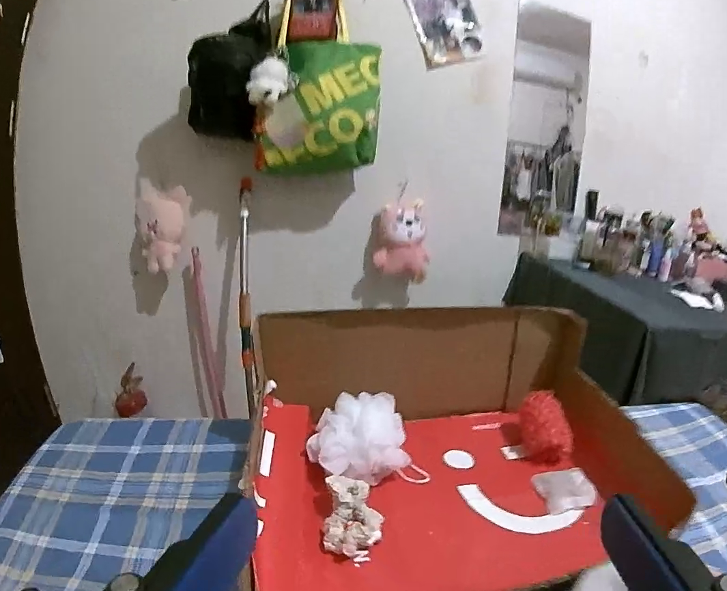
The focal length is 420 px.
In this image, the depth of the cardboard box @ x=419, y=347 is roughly forty-five centimetres.
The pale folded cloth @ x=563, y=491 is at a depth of thirty-three centimetres.
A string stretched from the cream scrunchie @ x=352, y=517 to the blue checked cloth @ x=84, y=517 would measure twenty-eight centimetres.
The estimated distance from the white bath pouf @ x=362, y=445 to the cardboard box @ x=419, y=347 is fourteen centimetres.
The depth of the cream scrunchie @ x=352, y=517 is thirty-two centimetres.
